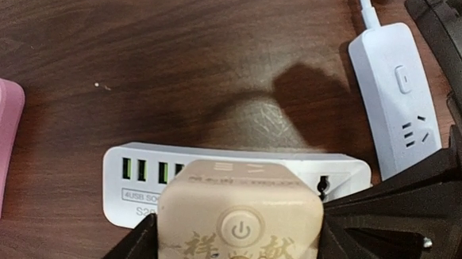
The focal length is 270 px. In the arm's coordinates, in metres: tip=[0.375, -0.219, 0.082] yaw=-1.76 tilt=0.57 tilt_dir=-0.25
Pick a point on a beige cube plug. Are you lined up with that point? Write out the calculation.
Beige cube plug: at (240, 218)
Going straight down, the gripper lands at: (238, 228)
Offset right in the picture: about 0.000 m
Offset up in the picture: about 0.011 m
Picture right, in the arm's axes = (cos(yaw), sin(yaw)) = (cos(-1.76), sin(-1.76)) = (-0.188, -0.982)
Picture up, in the arm's axes = (-sin(yaw), cos(yaw)) = (0.982, -0.188)
Move = offset right * picture right + offset up * picture up = 0.000 * (-0.188, -0.982) + 0.011 * (0.982, -0.188) = (0.011, -0.002) m
Goal = tip + move = (0.375, -0.219) + (0.011, -0.002) = (0.386, -0.221) m
Distance to move = sqrt(0.011^2 + (-0.002)^2) = 0.011 m
Lined up (within 0.02 m)? 0.011 < 0.02, so yes
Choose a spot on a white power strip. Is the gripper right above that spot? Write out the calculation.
White power strip: at (134, 187)
Going straight down, the gripper lands at: (238, 228)
Offset right in the picture: about -0.057 m
Offset up in the picture: about 0.005 m
Picture right, in the arm's axes = (cos(yaw), sin(yaw)) = (cos(-1.76), sin(-1.76)) = (-0.188, -0.982)
Picture up, in the arm's axes = (-sin(yaw), cos(yaw)) = (0.982, -0.188)
Move = offset right * picture right + offset up * picture up = -0.057 * (-0.188, -0.982) + 0.005 * (0.982, -0.188) = (0.016, 0.055) m
Goal = tip + move = (0.375, -0.219) + (0.016, 0.055) = (0.391, -0.164) m
Distance to move = sqrt(0.016^2 + 0.055^2) = 0.057 m
Lined up (within 0.02 m)? 0.057 >= 0.02, so no
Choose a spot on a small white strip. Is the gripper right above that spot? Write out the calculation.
Small white strip: at (399, 92)
Going straight down, the gripper lands at: (238, 228)
Offset right in the picture: about 0.106 m
Offset up in the picture: about 0.061 m
Picture right, in the arm's axes = (cos(yaw), sin(yaw)) = (cos(-1.76), sin(-1.76)) = (-0.188, -0.982)
Picture up, in the arm's axes = (-sin(yaw), cos(yaw)) = (0.982, -0.188)
Move = offset right * picture right + offset up * picture up = 0.106 * (-0.188, -0.982) + 0.061 * (0.982, -0.188) = (0.040, -0.116) m
Goal = tip + move = (0.375, -0.219) + (0.040, -0.116) = (0.415, -0.335) m
Distance to move = sqrt(0.040^2 + (-0.116)^2) = 0.123 m
Lined up (within 0.02 m)? 0.123 >= 0.02, so no
